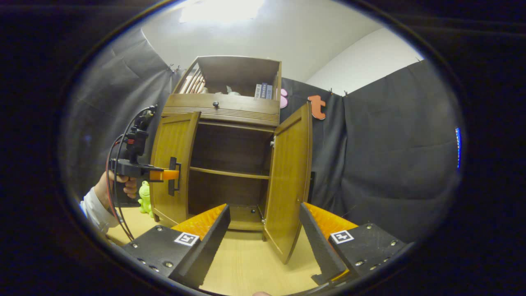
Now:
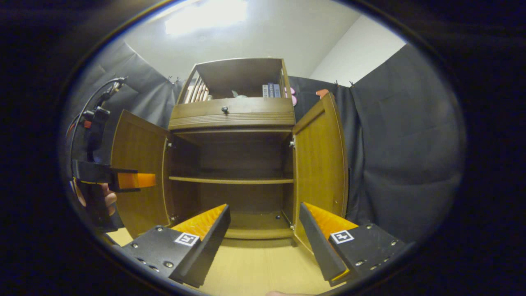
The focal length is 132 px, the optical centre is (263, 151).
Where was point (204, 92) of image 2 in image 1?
[201, 83]
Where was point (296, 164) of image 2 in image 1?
[273, 163]
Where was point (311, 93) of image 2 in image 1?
[302, 98]
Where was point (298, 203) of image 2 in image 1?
[271, 199]
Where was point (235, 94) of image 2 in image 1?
[229, 90]
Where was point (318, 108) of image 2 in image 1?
[297, 115]
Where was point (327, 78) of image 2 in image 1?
[322, 85]
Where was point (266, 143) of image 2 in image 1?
[250, 140]
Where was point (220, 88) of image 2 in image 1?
[216, 81]
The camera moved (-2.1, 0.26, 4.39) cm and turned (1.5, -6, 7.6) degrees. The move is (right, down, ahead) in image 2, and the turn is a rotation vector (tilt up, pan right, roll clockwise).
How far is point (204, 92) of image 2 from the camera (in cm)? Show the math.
Match in image 1: (201, 83)
Lens distortion: too large to triangulate
Estimated depth ≈ 86.9 cm
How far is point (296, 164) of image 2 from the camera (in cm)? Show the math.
Match in image 1: (273, 163)
Lens distortion: small
Corrected for the turn = (273, 163) rotated by (-1.5, 6, -7.6) degrees = (289, 164)
Parallax in x = 289 - 296 = -7 px, too small to triangulate
Estimated depth ≈ 47.1 cm
